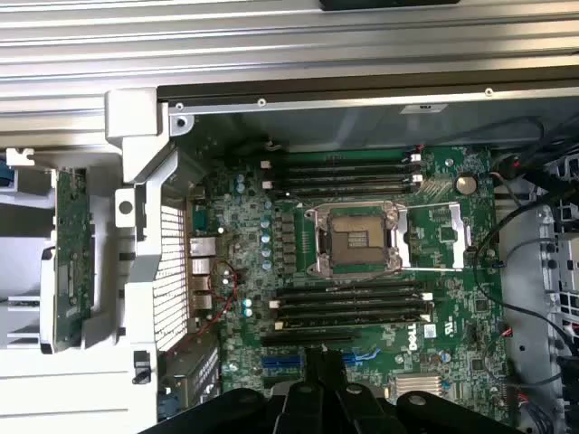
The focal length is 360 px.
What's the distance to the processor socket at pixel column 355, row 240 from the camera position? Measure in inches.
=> approx. 14.0 inches
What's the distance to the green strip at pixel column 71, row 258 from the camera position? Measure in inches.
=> approx. 12.4 inches
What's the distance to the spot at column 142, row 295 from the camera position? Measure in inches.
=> approx. 8.1 inches
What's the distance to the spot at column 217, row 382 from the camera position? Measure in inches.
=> approx. 13.3 inches
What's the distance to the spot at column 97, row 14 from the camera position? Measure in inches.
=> approx. 15.4 inches
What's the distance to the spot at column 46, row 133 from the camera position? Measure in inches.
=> approx. 15.2 inches
